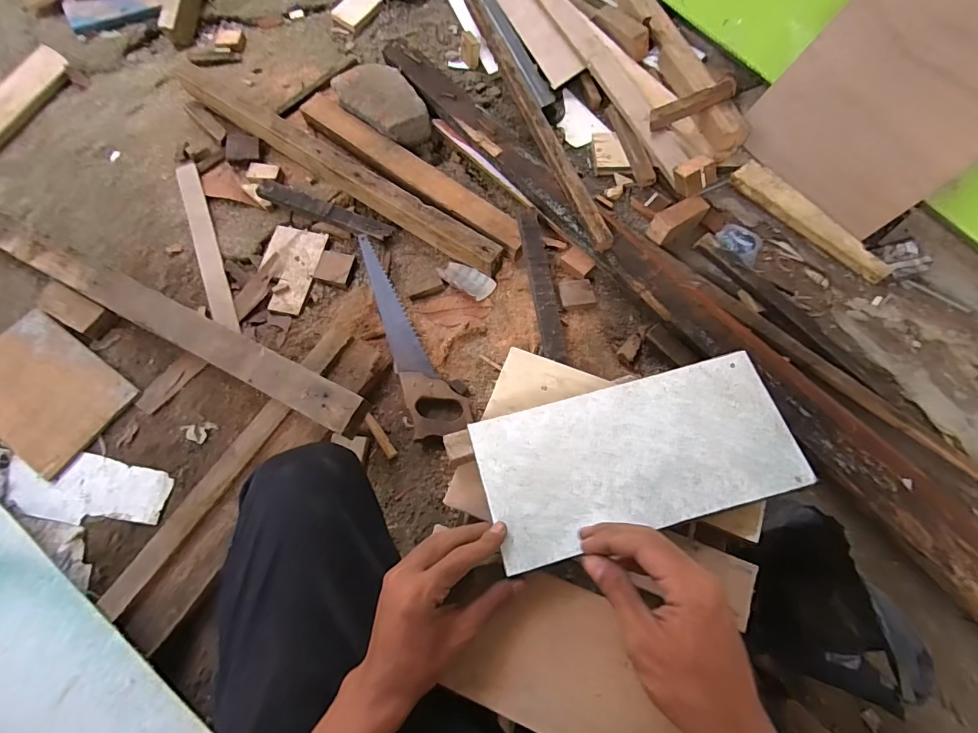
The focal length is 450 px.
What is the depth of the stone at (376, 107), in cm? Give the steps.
Edge pixels: (338, 75), (430, 136)
Real size ≈ 23.2 cm
Apparent size = √((430 - 338)² + (136 - 75)²) = 110 px
Depth = focal length · real size / apparent size = 450 · 23.2 / 110 = 94.9 cm
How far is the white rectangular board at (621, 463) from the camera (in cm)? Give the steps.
Edge pixels: (486, 502), (784, 419)
Real size ≈ 28.0 cm
Apparent size = √((784 - 486)² + (502 - 419)²) = 309 px
Depth = focal length · real size / apparent size = 450 · 28.0 / 309 = 40.8 cm
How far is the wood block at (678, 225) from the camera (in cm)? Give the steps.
Edge pixels: (652, 241), (702, 197)
Real size ≈ 12.1 cm
Apparent size = √((702 - 652)² + (241 - 197)²) = 67 px
Depth = focal length · real size / apparent size = 450 · 12.1 / 67 = 81.3 cm
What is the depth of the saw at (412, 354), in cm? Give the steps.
Edge pixels: (366, 235), (426, 439)
Real size ≈ 36.2 cm
Apparent size = √((426 - 366)² + (439 - 235)²) = 213 px
Depth = focal length · real size / apparent size = 450 · 36.2 / 213 = 76.5 cm
